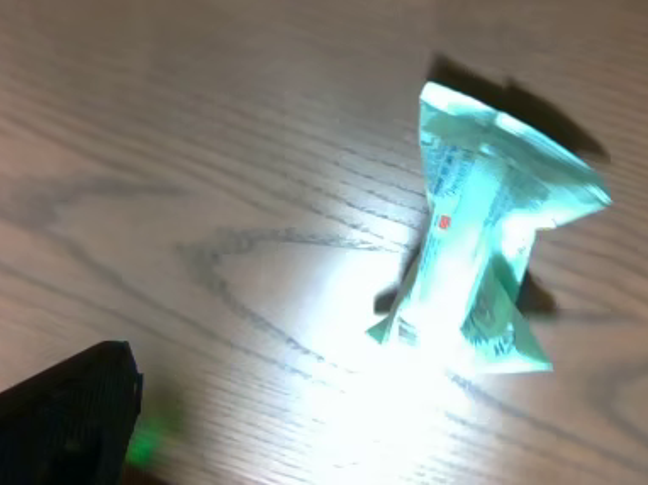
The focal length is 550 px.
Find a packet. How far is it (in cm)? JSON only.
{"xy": [487, 241], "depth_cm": 20.4}
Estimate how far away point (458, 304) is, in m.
0.209
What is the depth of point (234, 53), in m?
0.240
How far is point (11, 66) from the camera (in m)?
0.254
